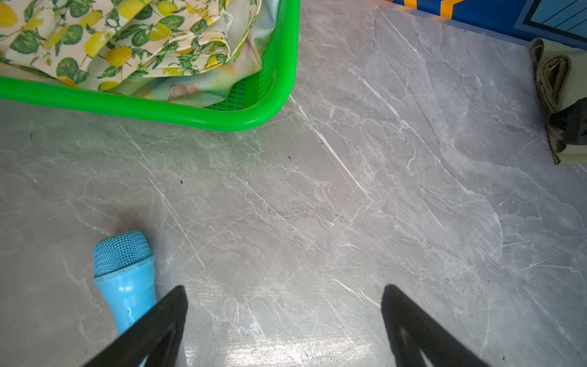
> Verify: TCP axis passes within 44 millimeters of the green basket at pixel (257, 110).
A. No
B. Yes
A
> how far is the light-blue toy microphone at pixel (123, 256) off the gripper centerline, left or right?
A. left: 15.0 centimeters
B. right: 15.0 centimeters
A
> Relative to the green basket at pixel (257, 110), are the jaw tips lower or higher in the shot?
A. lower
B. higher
A
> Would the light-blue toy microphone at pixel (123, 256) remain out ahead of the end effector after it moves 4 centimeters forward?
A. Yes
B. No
A
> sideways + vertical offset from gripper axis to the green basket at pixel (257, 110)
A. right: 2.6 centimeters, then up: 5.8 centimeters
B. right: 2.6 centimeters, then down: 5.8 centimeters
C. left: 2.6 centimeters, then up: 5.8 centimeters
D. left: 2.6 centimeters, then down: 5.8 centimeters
C
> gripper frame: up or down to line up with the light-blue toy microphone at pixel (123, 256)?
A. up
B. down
B
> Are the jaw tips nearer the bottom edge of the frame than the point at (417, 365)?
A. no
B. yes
A
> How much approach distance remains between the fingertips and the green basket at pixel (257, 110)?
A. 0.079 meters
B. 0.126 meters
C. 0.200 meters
B
